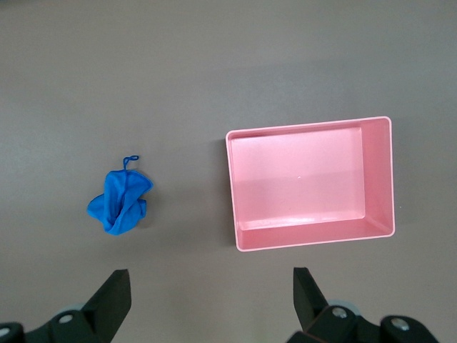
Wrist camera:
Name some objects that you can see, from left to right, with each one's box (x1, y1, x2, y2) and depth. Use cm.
blue cloth: [87, 155, 154, 235], 58.6 cm
pink plastic bin: [226, 117, 395, 251], 63.2 cm

